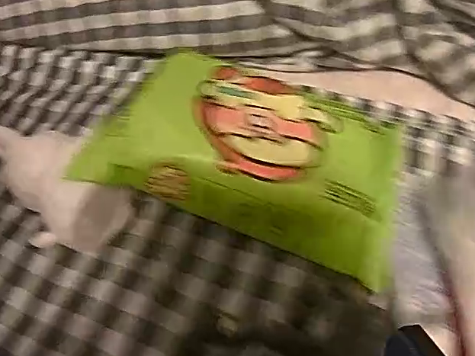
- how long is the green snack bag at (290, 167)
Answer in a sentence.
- A ruler laid along the green snack bag at (290, 167) would read about 12.5 cm.
